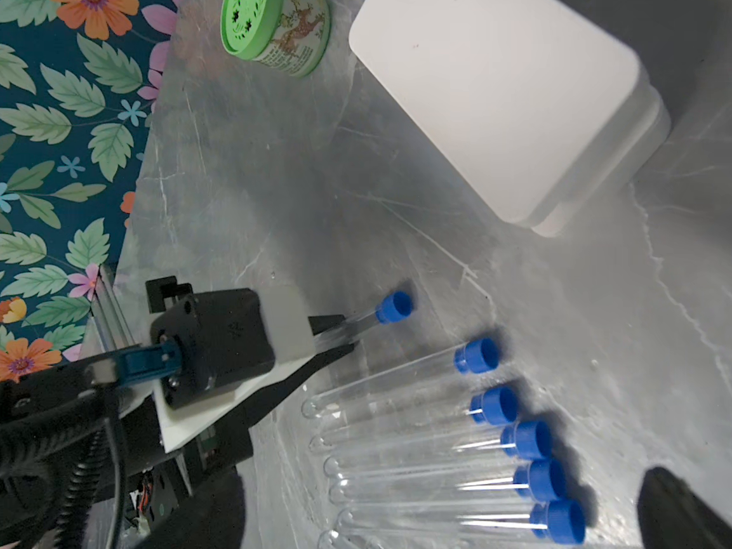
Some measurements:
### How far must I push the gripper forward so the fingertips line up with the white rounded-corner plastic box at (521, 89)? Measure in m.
0.100 meters ahead.

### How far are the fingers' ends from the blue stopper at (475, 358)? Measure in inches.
My estimate: 4.5 inches.

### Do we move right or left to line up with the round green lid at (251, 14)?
Pretty sure it's left.

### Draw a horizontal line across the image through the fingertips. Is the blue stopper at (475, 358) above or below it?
In the image, the blue stopper at (475, 358) is above the fingertips.

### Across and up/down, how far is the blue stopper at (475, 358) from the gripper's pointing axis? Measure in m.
To line the gripper up with the blue stopper at (475, 358) in its own frame, it should move 0.021 meters to the right and 0.049 meters down.

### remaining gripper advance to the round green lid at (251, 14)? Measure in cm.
Looks like 27.0 centimeters.

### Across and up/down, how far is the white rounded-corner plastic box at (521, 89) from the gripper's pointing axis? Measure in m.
It's 0.032 meters to the right and 0.067 meters up in the gripper's frame.

